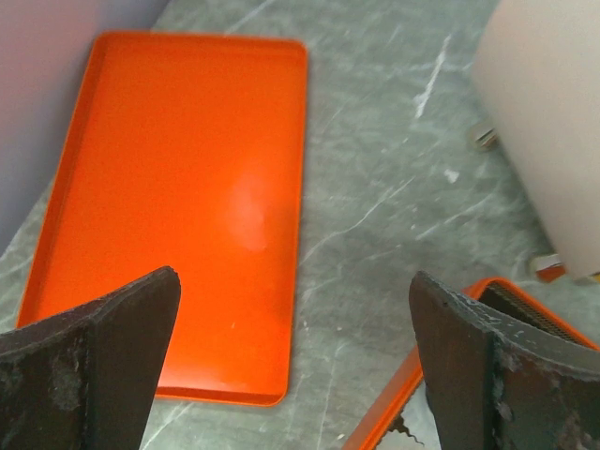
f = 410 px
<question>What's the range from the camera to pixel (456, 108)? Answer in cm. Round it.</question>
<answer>In camera coordinates, pixel (456, 108) has a depth of 38 cm.</answer>
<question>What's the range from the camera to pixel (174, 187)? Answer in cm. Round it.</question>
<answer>In camera coordinates, pixel (174, 187) has a depth of 35 cm.</answer>
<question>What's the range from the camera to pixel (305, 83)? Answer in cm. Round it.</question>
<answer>In camera coordinates, pixel (305, 83) has a depth of 38 cm.</answer>
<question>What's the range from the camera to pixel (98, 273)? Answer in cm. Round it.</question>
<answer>In camera coordinates, pixel (98, 273) has a depth of 32 cm.</answer>
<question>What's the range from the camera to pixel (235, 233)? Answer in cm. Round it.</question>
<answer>In camera coordinates, pixel (235, 233) has a depth of 33 cm.</answer>
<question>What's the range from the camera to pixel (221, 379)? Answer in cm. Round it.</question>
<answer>In camera coordinates, pixel (221, 379) has a depth of 30 cm.</answer>
